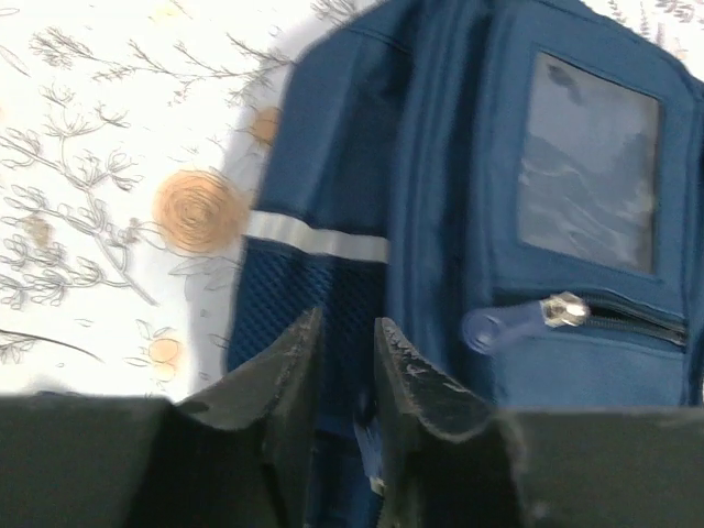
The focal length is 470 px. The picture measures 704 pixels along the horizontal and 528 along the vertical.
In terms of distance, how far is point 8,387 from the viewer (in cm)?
19.0

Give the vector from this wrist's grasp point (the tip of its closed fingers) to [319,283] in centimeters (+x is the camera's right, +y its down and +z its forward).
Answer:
(-0.9, -1.1, 2.8)

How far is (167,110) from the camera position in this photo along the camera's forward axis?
0.699 ft

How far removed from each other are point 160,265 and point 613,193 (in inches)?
7.77

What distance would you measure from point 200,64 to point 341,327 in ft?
0.461

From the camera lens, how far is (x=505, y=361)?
0.522 feet

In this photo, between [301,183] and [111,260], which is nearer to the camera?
[301,183]

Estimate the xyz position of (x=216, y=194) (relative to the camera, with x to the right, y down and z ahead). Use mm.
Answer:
(-64, -33, 221)

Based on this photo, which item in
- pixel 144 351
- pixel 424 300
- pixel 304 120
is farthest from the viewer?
pixel 144 351

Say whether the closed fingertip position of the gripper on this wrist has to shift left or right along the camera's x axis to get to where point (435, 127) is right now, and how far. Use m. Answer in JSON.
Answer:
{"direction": "right", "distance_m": 0.032}

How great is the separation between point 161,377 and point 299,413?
0.132m

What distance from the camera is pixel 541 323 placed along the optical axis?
0.525 feet

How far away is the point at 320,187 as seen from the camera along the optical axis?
0.601 feet

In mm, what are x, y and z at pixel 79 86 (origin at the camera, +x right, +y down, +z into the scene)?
(-116, -75, 199)

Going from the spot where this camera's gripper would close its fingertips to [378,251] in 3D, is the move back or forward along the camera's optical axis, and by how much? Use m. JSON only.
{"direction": "forward", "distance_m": 0.027}

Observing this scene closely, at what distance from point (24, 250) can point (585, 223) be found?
22.8 centimetres

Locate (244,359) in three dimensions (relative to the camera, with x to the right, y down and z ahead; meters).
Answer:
(-0.040, 0.035, 0.177)

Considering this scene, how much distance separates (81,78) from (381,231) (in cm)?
14.4

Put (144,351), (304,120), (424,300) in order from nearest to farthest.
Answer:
(424,300) → (304,120) → (144,351)

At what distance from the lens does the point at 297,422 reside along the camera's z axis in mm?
101

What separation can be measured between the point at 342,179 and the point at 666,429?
159 millimetres

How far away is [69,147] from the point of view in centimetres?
19.8

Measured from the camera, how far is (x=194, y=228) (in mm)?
218

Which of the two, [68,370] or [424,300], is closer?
[424,300]

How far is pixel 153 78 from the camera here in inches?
8.29

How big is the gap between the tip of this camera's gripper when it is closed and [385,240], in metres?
0.041

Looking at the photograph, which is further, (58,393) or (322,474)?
(58,393)
